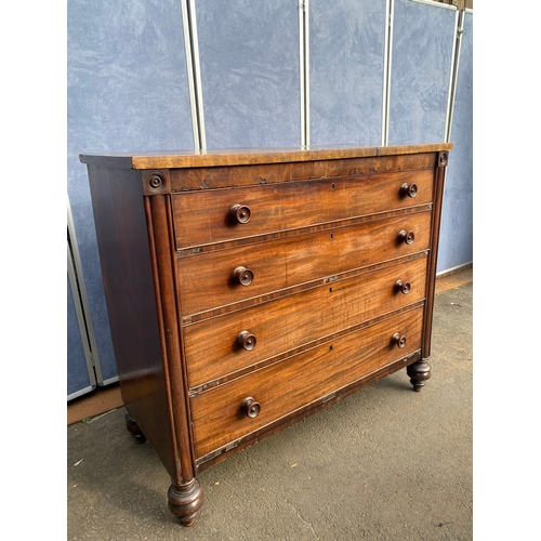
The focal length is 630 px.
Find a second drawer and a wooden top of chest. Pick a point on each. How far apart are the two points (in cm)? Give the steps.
Second drawer: at (297, 260), depth ≈ 228.1 cm
Wooden top of chest: at (251, 156), depth ≈ 205.2 cm
Gap in the image plane ≈ 37.3 cm
Depth gap = 228.1 - 205.2 = 22.9 cm
Distance = √(gap in the image plane² + depth gap²) = √(37.3² + 22.9²) = 43.8 cm
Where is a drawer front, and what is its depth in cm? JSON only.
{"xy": [291, 205], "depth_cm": 220.7}
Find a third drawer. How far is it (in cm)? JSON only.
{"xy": [299, 319], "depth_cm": 236.0}
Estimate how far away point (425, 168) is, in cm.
259.6
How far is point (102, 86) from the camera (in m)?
2.62
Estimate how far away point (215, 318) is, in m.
2.14
